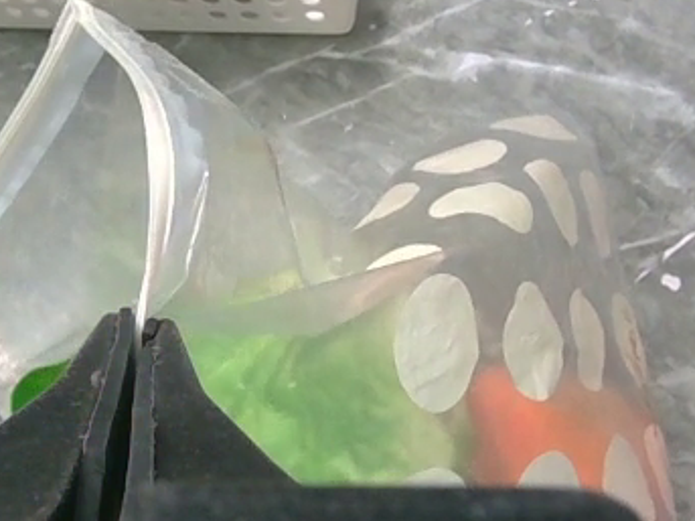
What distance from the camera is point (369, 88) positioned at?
0.40 m

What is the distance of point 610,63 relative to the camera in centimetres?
39.5

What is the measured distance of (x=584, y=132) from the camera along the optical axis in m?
0.39

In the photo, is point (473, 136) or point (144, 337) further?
point (473, 136)

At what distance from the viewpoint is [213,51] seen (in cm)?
41.3

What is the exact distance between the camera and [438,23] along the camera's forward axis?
0.41 metres

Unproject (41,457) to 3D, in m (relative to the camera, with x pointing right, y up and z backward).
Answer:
(-0.030, -0.019, -0.082)

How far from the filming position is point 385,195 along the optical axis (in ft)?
1.27

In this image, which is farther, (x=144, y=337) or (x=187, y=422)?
(x=144, y=337)

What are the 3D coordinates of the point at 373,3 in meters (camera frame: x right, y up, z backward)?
(0.011, 0.119, -0.411)

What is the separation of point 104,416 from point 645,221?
319mm

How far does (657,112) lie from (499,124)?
0.06m

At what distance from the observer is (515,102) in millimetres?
394

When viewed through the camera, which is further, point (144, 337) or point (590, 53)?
point (590, 53)

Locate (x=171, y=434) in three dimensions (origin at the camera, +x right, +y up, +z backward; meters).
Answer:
(-0.018, -0.018, -0.090)

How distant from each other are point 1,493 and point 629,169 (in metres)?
0.35

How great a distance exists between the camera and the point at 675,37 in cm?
39.6

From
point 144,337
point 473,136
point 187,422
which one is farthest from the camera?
point 473,136

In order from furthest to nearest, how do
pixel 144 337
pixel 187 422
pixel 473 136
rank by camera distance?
pixel 473 136 > pixel 144 337 > pixel 187 422

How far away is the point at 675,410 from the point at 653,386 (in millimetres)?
11

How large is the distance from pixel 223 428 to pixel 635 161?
323 millimetres

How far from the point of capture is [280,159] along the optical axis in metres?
0.40

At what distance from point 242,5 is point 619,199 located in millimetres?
175
